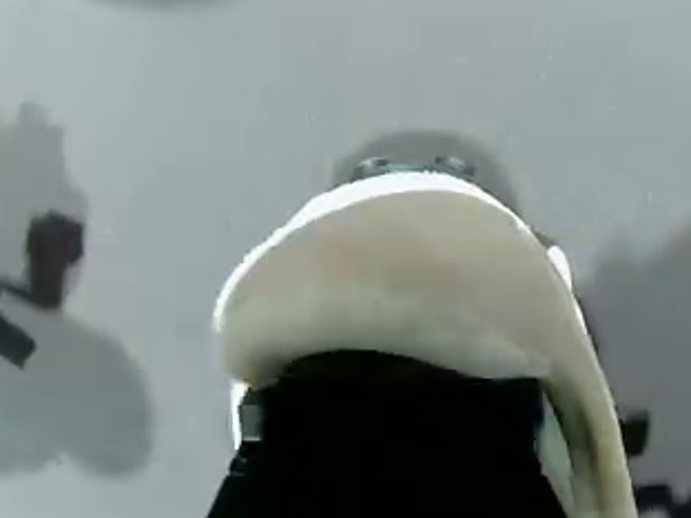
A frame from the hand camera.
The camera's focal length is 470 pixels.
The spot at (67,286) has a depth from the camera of 8 inches.
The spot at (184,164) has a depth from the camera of 7 inches.
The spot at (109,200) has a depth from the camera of 8 inches.
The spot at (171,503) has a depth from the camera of 7 inches.
